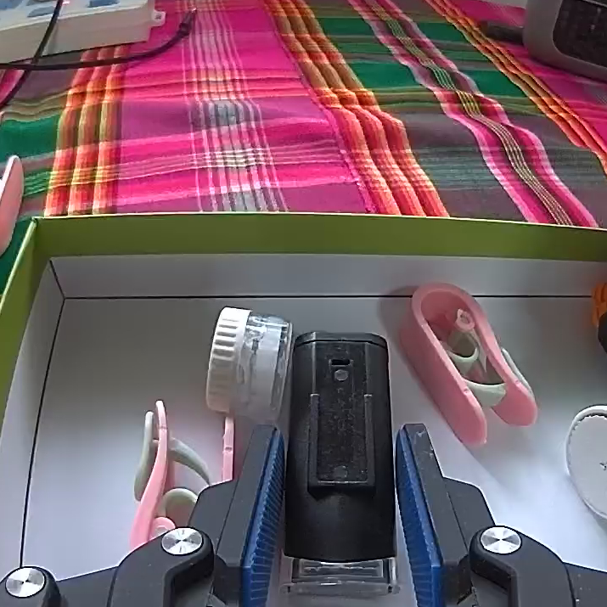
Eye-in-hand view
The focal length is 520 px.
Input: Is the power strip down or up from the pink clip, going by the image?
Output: up
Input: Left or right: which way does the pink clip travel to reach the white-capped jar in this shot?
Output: left
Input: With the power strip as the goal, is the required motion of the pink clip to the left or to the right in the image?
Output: left
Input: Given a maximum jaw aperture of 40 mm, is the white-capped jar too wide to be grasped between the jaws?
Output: no
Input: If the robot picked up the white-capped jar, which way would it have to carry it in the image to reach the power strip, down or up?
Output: up
